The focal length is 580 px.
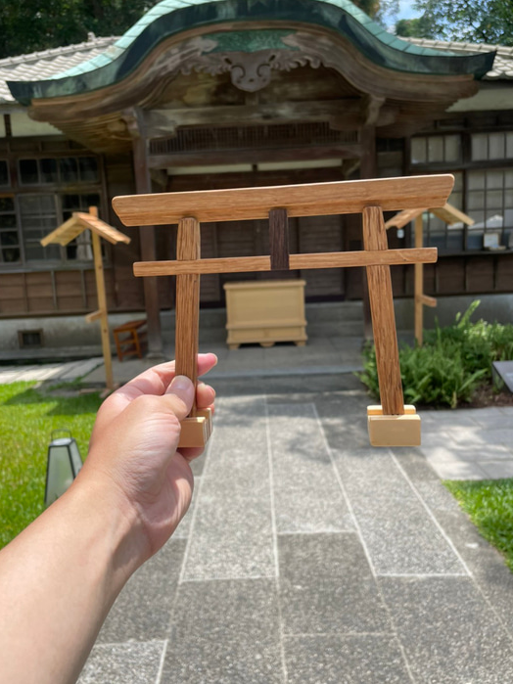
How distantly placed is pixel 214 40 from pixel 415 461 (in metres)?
5.20

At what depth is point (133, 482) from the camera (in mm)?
1288

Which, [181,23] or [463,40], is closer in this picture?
[181,23]

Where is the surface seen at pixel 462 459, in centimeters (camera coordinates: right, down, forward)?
(175, 100, 493)

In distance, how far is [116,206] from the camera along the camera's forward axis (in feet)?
4.93

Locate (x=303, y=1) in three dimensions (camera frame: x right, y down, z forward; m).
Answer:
(0.52, -3.79, 6.44)

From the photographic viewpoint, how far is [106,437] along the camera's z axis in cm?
134

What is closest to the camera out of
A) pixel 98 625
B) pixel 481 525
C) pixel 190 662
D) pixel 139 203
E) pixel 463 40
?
pixel 98 625

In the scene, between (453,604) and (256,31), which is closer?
(453,604)

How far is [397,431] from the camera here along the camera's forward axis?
158 cm

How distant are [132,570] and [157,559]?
2489mm

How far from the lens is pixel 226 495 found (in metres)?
4.39

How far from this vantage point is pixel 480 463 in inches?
190

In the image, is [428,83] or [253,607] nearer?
[253,607]

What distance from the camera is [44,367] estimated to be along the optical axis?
31.5 ft

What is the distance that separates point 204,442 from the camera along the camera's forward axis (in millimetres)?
1624

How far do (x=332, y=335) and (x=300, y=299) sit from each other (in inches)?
47.4

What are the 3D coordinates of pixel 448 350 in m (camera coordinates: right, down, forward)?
(2.35, 0.11, 7.08)

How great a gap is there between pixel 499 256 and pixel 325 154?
13.7 ft

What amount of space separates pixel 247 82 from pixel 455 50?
585 centimetres

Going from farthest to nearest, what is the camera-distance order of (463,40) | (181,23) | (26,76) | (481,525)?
(463,40), (26,76), (181,23), (481,525)

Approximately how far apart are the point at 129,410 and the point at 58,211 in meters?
9.80

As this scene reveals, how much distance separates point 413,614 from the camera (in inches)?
115
